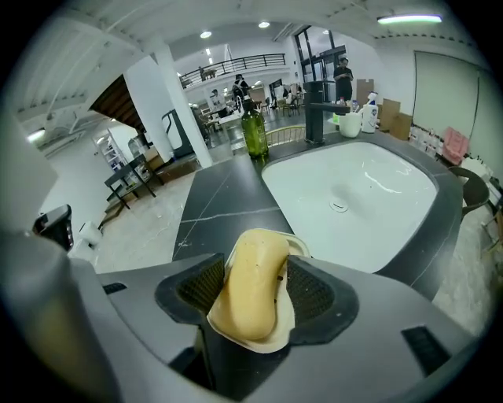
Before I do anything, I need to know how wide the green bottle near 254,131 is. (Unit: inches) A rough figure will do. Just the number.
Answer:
2
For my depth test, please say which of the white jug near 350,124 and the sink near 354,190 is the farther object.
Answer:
white jug
